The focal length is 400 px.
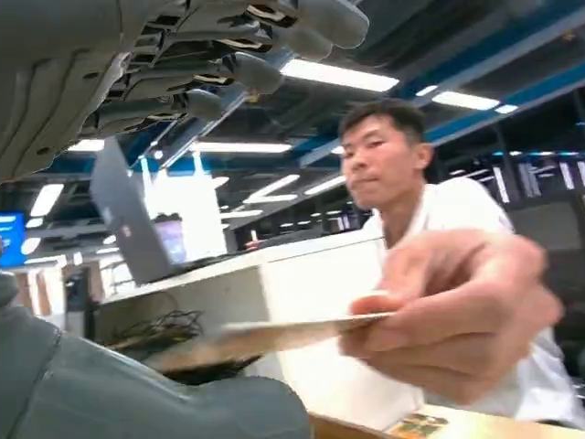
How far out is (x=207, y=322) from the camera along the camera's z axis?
0.859 metres

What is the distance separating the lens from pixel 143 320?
1044 millimetres

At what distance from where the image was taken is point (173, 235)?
961 millimetres

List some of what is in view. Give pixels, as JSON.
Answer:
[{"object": "card", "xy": [278, 337]}]

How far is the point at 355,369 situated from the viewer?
1.518 ft

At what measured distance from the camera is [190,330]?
906 mm

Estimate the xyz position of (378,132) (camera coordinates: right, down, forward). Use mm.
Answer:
(153, -155, 706)

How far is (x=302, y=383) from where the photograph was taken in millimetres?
420

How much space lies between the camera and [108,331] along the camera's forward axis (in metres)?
1.035

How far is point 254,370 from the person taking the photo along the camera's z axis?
739 mm
